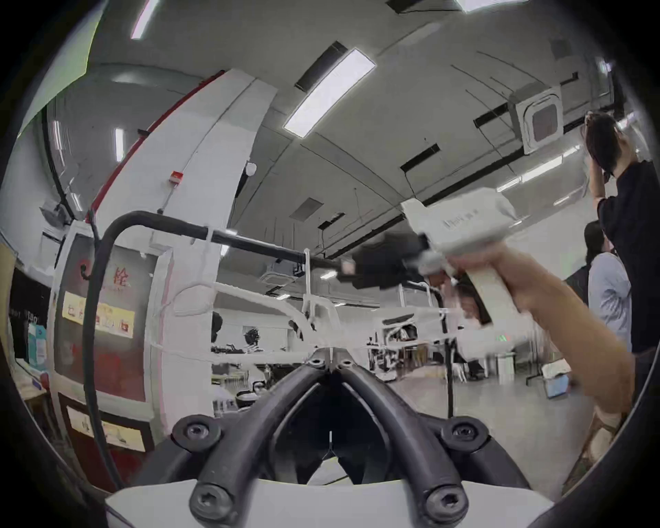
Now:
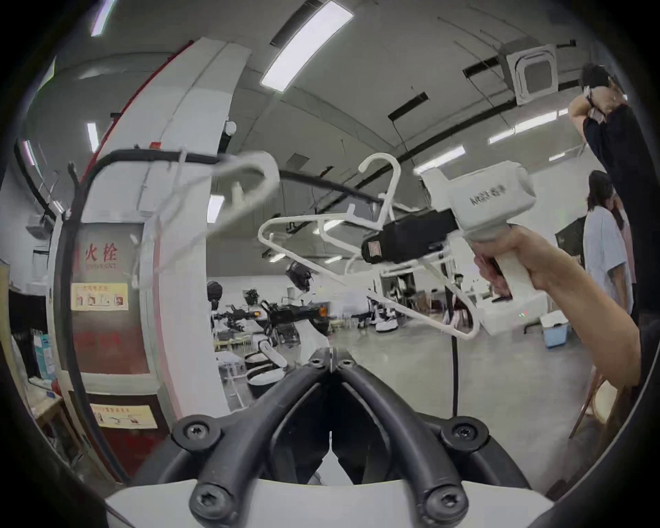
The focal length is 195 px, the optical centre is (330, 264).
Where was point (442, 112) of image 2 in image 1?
[452, 164]
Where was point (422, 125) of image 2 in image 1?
[433, 178]
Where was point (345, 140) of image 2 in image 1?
[358, 190]
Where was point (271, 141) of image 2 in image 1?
[288, 184]
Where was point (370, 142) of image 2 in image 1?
[383, 193]
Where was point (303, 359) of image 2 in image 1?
hidden
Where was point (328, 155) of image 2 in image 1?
[340, 202]
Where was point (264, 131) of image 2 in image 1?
[282, 173]
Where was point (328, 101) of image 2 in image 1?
[345, 150]
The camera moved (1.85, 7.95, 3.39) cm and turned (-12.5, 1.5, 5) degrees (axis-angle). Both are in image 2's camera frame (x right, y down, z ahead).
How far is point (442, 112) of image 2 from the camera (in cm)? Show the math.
In image 1: (452, 164)
Lens distortion: too large to triangulate
Estimated depth: about 236.3 cm
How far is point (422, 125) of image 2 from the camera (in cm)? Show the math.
In image 1: (433, 178)
Lens distortion: too large to triangulate
Estimated depth: about 276.7 cm
